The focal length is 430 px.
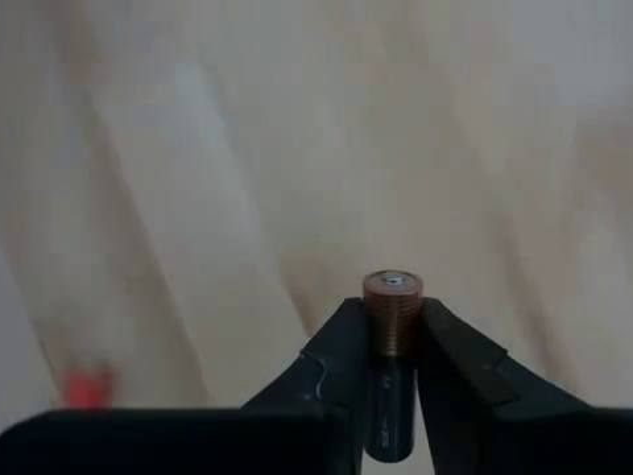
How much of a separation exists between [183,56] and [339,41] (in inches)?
2.47

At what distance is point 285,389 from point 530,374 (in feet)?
0.123

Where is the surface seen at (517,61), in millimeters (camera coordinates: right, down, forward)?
(87, -76, 179)

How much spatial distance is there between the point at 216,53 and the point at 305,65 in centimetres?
3.5

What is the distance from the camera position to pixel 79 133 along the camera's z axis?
0.561ft

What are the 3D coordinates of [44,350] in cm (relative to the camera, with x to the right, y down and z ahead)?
(-10.1, 4.2, 16.6)

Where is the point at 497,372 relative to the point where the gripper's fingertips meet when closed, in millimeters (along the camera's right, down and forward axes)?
(9, 2, -44)

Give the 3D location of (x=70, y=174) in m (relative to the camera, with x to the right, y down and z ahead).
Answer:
(-0.094, -0.024, 0.170)

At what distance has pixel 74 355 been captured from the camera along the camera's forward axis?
16.7 cm

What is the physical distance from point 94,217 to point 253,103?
2.97 inches

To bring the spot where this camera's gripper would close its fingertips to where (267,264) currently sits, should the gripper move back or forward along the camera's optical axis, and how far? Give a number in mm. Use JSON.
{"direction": "forward", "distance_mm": 63}

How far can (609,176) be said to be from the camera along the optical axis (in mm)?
178

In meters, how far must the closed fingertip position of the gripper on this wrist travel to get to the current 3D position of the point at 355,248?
0.066

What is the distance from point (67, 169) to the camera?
0.558ft

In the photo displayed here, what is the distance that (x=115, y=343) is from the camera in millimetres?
167

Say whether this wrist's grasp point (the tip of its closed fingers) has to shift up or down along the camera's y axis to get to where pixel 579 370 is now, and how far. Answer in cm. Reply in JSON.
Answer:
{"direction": "down", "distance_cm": 3.7}

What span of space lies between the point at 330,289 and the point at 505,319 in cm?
7.5

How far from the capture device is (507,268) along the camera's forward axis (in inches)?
6.85

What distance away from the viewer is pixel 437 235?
0.570ft

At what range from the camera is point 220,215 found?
171 mm

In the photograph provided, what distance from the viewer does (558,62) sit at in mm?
180

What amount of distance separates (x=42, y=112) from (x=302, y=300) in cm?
12.3
